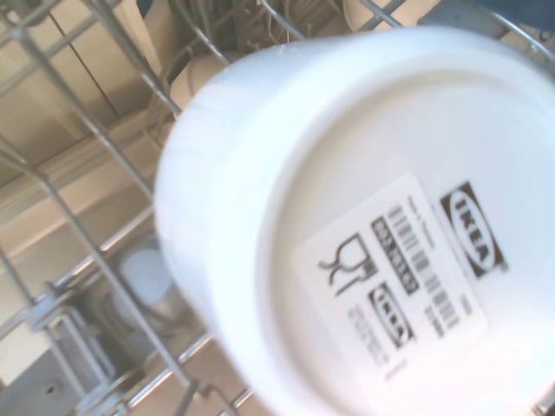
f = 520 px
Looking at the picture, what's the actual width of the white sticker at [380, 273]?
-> 2.9 cm
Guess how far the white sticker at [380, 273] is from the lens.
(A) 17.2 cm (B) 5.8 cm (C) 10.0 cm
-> (C)
